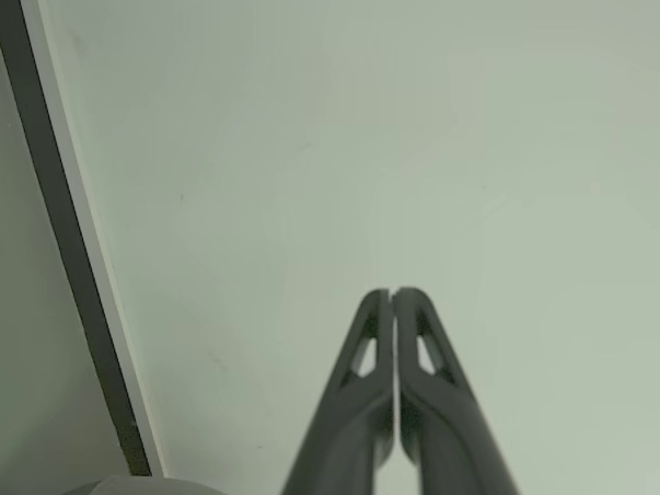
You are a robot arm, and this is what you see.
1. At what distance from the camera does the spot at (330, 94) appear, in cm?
Close to 68.3 cm.
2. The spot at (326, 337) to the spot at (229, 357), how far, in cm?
It's about 16.7 cm.
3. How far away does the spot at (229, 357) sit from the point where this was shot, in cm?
88.2 cm.
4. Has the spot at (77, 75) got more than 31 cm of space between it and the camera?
Yes.
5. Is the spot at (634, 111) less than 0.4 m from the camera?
No.
